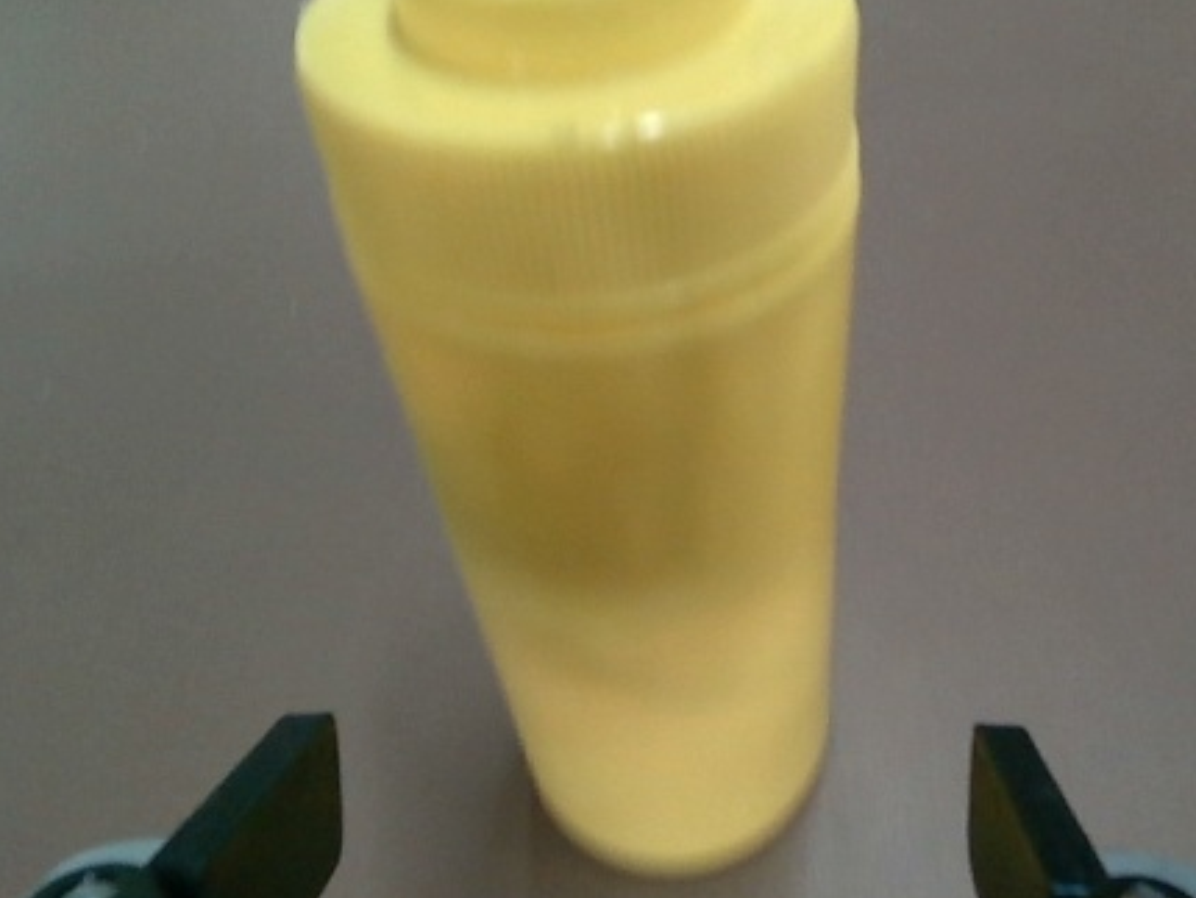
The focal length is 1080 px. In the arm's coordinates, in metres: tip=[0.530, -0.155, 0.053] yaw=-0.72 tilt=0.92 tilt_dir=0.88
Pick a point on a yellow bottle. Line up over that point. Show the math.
Yellow bottle: at (588, 321)
Going straight down, the gripper lands at: (664, 746)
Offset right in the image ≈ 0.001 m
Offset up in the image ≈ 0.000 m
Image right, in the arm's axes = (cos(yaw), sin(yaw)) = (cos(-0.72), sin(-0.72)) = (0.752, -0.659)
Image up, in the arm's axes = (-sin(yaw), cos(yaw)) = (0.659, 0.752)
Move = offset right × image right + offset up × image up = 0.001 × (0.752, -0.659) + 0.000 × (0.659, 0.752) = (0.001, -0.001) m
Target = tip + move = (0.530, -0.155) + (0.001, -0.001) = (0.531, -0.156) m
Length of the move = √(0.001² + (-0.001)²) = 0.001 m
Already lined up (within 0.02 m)? 0.001 < 0.02, so yes
